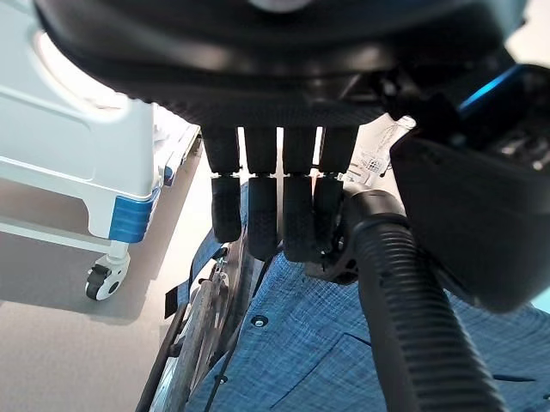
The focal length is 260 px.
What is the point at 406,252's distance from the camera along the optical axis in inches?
2.90

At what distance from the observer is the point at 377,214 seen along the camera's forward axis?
0.09 metres

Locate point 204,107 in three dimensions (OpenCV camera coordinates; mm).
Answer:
(-19, -26, 61)

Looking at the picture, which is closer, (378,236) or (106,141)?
(378,236)

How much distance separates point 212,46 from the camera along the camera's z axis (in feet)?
0.15

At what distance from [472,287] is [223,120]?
0.248ft

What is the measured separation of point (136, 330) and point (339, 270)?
80.2 centimetres

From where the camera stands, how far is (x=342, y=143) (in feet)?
0.32

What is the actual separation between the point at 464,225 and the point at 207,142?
89 mm

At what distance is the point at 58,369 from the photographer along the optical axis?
0.59 metres

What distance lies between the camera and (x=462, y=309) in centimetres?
18.6

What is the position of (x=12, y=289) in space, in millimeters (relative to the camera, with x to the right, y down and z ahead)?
(-706, 189, 659)

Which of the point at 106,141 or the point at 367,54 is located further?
the point at 106,141

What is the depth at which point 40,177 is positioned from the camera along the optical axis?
446 mm

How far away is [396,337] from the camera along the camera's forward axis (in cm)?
5.6

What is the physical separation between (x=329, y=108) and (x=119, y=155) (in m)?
0.49

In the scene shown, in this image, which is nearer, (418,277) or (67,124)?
(418,277)
